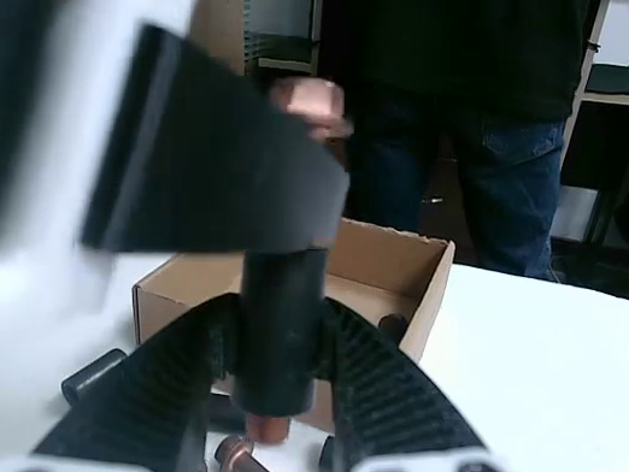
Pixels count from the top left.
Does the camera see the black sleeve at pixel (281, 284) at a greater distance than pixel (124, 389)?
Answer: yep
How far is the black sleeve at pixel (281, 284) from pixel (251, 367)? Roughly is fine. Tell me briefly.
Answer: Roughly 2 centimeters in a straight line.
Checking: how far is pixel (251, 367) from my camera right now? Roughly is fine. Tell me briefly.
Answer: It's roughly 13 centimeters from the lens.
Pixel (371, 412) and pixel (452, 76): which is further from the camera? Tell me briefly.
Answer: Probably pixel (452, 76).
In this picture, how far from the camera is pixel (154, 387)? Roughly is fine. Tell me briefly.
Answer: Approximately 10 centimeters.
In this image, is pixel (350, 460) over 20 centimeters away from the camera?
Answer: nope
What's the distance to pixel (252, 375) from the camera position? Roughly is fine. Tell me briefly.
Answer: 13 centimeters.
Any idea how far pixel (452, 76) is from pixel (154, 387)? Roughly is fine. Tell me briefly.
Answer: About 84 centimeters apart.
